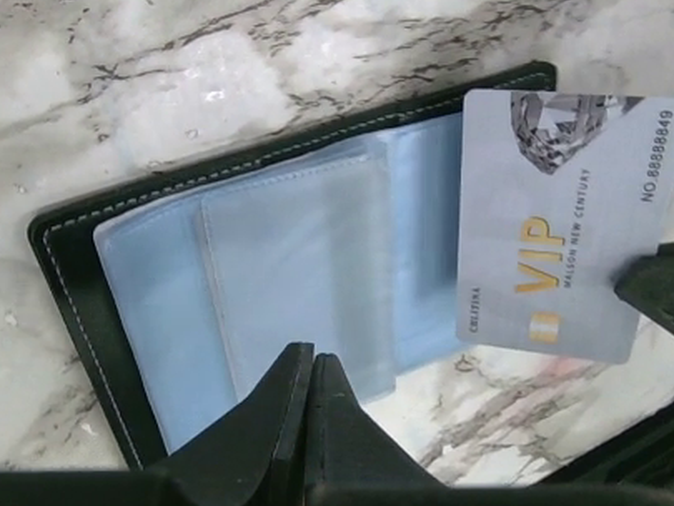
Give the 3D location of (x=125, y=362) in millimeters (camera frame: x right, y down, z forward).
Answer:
(-57, 29, 173)

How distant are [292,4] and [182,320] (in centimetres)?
8.5

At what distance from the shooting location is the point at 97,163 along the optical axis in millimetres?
154

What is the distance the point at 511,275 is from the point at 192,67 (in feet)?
0.353

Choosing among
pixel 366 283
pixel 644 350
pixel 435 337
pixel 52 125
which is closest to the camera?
pixel 52 125

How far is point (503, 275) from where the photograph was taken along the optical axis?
196 mm

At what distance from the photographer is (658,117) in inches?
6.19

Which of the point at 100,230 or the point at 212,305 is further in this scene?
the point at 212,305

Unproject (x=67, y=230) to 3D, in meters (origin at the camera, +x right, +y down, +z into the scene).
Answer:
(-0.062, -0.005, 0.150)

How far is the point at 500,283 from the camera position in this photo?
0.198 m

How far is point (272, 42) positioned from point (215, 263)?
5.7cm

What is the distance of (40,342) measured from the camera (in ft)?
0.554

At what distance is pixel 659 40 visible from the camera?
0.228m

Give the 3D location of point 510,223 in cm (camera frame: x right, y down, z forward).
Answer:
(4.9, -0.8, 18.7)

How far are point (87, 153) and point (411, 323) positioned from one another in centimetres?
11.8

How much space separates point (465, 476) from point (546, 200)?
0.184 m

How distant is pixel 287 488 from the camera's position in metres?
0.076

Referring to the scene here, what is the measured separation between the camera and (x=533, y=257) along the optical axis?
18.9 cm

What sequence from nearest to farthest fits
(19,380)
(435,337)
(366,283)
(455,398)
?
(19,380), (366,283), (435,337), (455,398)

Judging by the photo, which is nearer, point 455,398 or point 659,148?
point 659,148

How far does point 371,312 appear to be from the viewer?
0.681 ft

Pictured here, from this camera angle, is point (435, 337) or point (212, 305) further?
point (435, 337)

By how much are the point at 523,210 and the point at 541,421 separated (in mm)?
180
